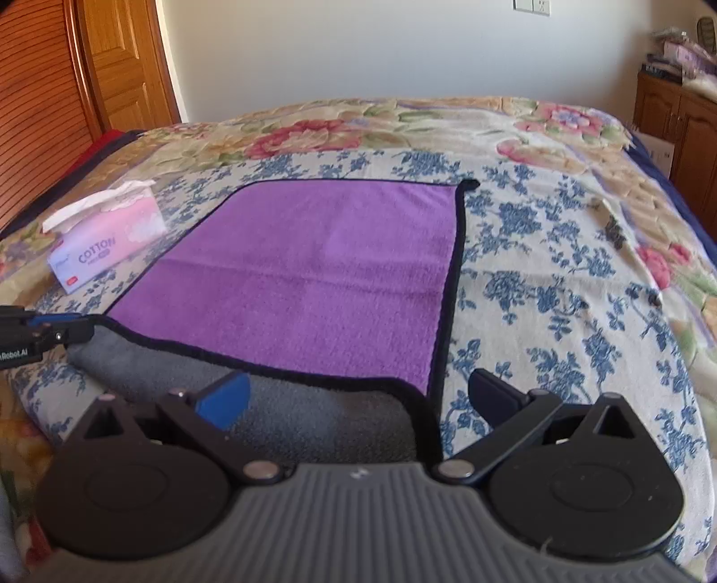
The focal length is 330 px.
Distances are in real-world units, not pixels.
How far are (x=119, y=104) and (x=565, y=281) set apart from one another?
1.879 metres

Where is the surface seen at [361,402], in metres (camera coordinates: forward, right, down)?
(0.146, 0.000, 0.049)

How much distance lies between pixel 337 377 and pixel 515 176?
35.4 centimetres

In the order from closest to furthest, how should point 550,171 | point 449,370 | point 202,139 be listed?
point 449,370, point 550,171, point 202,139

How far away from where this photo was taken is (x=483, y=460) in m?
0.058

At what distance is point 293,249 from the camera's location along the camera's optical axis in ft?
0.904

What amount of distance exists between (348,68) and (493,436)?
164.9 cm

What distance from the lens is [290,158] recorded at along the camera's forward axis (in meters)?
0.469

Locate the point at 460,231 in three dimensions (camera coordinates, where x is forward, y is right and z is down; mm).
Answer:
(275, 86, -54)

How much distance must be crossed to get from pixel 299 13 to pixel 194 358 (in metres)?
1.655

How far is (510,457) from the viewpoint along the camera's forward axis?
0.056 meters

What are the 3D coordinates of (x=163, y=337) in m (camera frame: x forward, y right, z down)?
(0.211, -0.145, 0.032)

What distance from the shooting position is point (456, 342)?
19.4 centimetres

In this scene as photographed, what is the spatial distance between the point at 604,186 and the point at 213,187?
1.943 ft

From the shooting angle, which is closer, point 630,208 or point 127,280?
point 127,280

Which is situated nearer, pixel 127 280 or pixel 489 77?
pixel 127 280

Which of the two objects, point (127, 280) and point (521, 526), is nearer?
point (521, 526)

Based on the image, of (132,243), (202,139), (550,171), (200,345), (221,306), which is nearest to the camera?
(200,345)

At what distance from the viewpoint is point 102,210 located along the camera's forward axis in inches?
10.87

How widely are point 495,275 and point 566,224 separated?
5.41 inches

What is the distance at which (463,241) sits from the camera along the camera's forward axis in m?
0.263

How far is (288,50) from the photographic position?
126.7 centimetres

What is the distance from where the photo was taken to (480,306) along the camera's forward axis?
0.215 metres
